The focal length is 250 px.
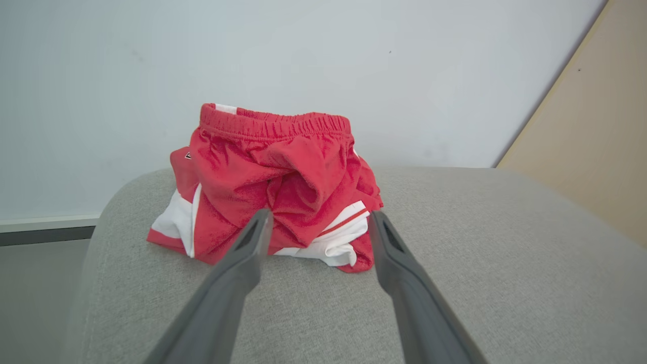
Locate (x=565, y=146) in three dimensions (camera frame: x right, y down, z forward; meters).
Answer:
(0.778, -0.175, 0.743)

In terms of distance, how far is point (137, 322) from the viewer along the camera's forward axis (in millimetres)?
180

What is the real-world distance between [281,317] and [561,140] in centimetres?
102.1

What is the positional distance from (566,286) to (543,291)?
0.155 ft

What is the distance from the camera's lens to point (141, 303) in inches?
7.50

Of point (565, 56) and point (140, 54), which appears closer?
point (140, 54)

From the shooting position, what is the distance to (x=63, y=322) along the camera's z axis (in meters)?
0.433

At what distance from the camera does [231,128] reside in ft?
0.560

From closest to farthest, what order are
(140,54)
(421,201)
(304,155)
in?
(304,155) → (421,201) → (140,54)

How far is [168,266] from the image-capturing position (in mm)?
214

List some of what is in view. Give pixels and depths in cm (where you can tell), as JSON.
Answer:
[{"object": "seat", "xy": [454, 282], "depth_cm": 24.0}, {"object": "beige panel", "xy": [596, 141]}]

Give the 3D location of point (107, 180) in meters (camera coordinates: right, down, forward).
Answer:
(-0.465, -0.046, 0.523)

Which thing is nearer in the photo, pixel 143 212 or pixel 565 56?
pixel 143 212

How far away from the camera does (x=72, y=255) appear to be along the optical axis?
0.534 m

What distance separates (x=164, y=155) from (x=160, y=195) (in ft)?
1.017

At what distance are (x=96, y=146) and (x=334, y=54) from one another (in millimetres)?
529

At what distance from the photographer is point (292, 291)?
0.675ft

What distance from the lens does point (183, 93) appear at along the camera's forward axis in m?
0.482
